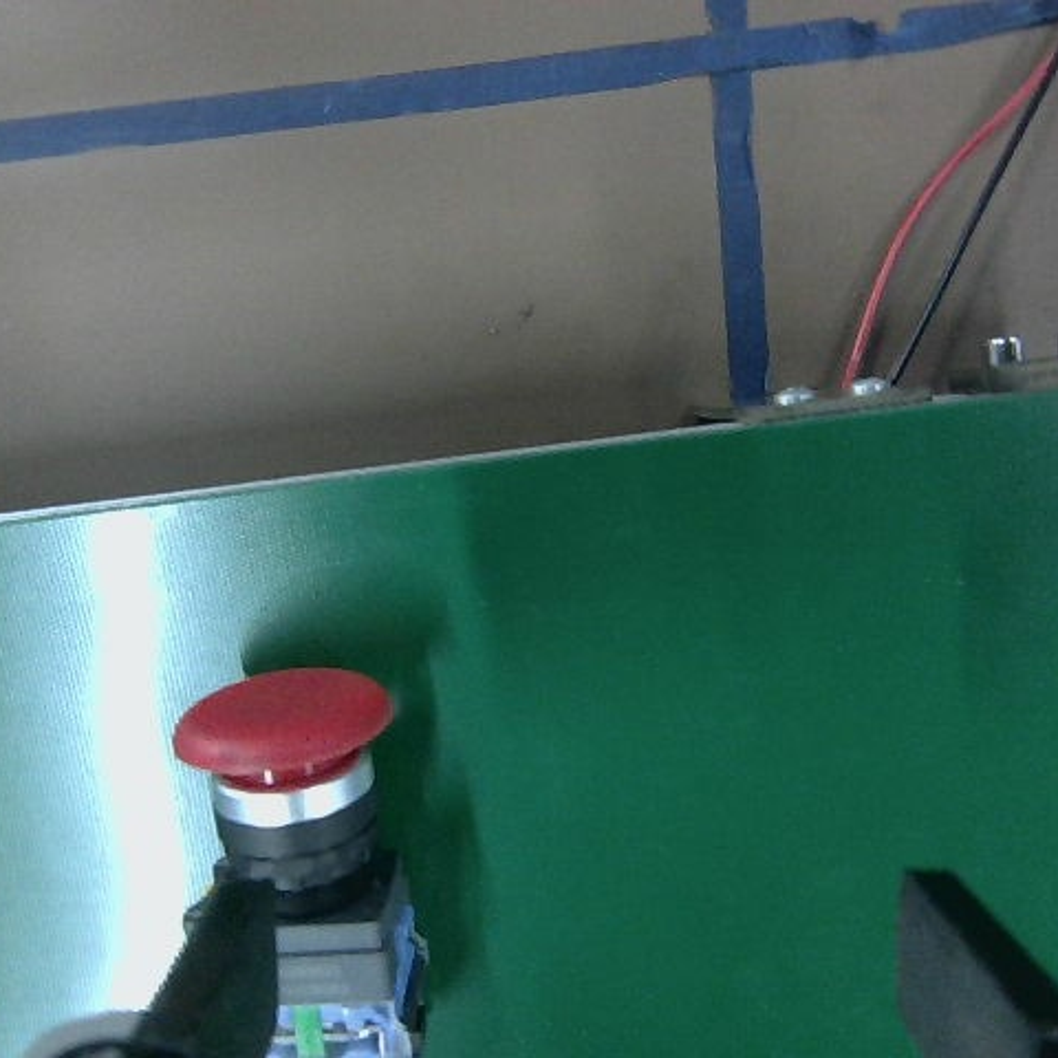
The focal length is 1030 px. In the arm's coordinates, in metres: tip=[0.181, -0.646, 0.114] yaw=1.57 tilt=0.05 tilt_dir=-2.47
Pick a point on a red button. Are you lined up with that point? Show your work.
Red button: pixel (283, 750)
Spot straight below the gripper: (571, 796)
Error right in the picture: about -0.051 m
Error up in the picture: about 0.018 m
Picture right, in the arm's axes = (cos(yaw), sin(yaw)) = (cos(1.57), sin(1.57)) = (0.001, 1.000)
Picture up, in the arm's axes = (-sin(yaw), cos(yaw)) = (-1.000, 0.001)
Move = error right * picture right + error up * picture up = -0.051 * (0.001, 1.000) + 0.018 * (-1.000, 0.001) = (-0.018, -0.051) m
New position = tip + move = (0.181, -0.646) + (-0.018, -0.051) = (0.163, -0.697) m
Length of the move = sqrt((-0.018)^2 + (-0.051)^2) = 0.054 m
Lined up (within 0.02 m)? 0.054 >= 0.02, so no
